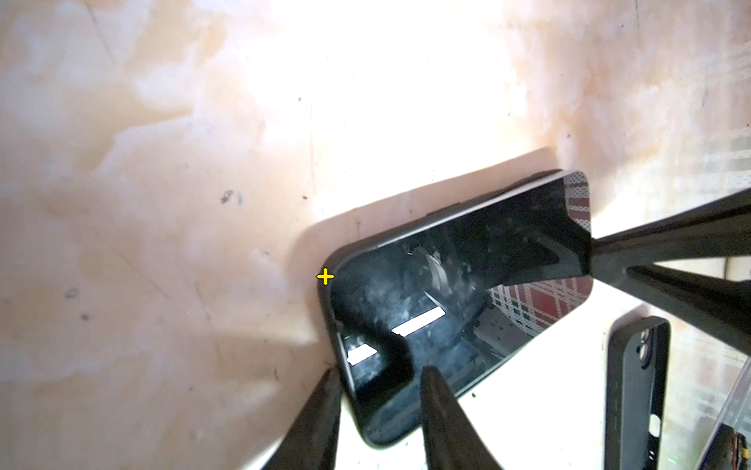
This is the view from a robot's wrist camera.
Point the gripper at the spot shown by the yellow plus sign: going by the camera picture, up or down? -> up
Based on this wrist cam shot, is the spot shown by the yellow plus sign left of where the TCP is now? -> Yes
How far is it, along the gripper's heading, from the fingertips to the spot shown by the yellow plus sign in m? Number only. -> 0.012
